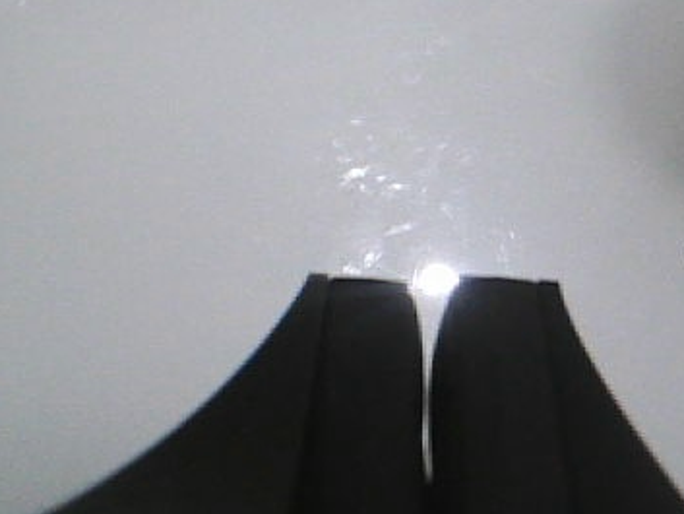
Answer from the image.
**Question:** how far is it pixel (541, 94) to pixel (31, 2)
Give it in inches. Number only.
**Answer:** 14.3

**Question:** I'd like the distance from the camera to pixel (31, 2). Give it in inches. Number only.
**Answer:** 26.2

**Question:** Using depth, how far is pixel (62, 175) from pixel (245, 447) (inches)? Number only.
**Answer:** 20.6

**Question:** camera to pixel (281, 233) distance pls
Give it in inches. Number only.
**Answer:** 20.6

**Question:** Give me the range from the camera to pixel (541, 94). Give it in inches. Number only.
**Answer:** 21.3

**Question:** Which is closer: pixel (245, 447), pixel (62, 175)?
**Answer:** pixel (245, 447)

**Question:** What distance separates pixel (161, 86) from the camera (inches)? Number only.
**Answer:** 23.7

**Question:** what is distance of pixel (301, 125) to the camera
Give it in inches. Number only.
**Answer:** 22.1

